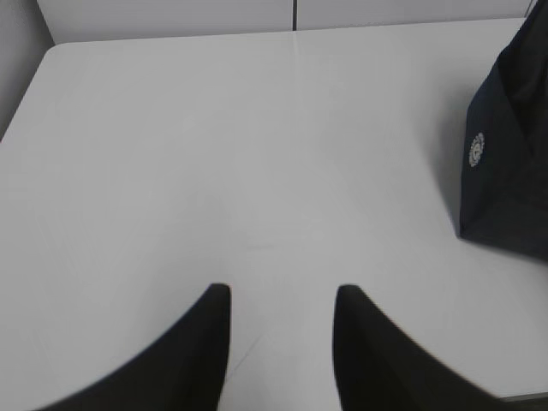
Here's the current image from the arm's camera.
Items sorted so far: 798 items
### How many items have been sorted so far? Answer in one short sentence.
So far, 798 items have been sorted.

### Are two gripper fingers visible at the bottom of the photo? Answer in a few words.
Yes, two are visible.

### Quick one: the small round badge at (477, 148) nearer the lens than the spot at (139, 348)? Yes or no?
no

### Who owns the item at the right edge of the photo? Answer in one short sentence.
The photo doesn't show who owns it.

### What is the Euclidean distance between the spot at (17, 22) and the small round badge at (477, 148) in cm?
I'd say 64.4 cm.

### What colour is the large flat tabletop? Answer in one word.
White

### Along the viewing direction, how far away is the spot at (163, 103) in cm?
Estimated at 56.8 cm.

